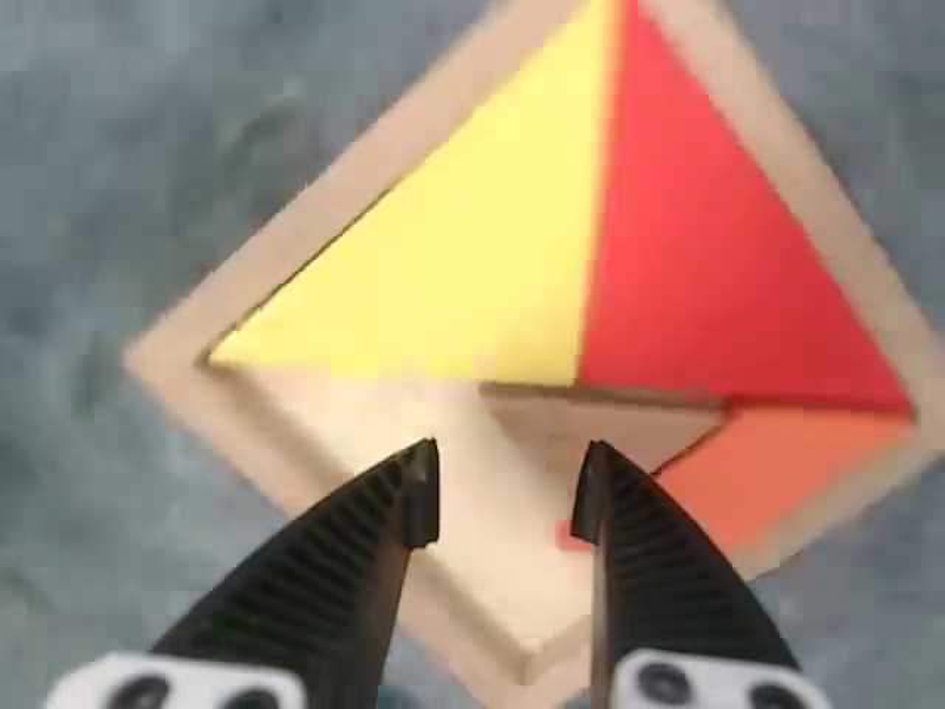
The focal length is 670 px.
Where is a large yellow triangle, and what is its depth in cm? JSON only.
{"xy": [458, 279], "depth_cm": 13.0}
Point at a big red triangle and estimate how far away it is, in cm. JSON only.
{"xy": [713, 302], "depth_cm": 13.3}
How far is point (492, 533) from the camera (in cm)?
15.1
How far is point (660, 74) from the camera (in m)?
0.121
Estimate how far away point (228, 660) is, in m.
0.077
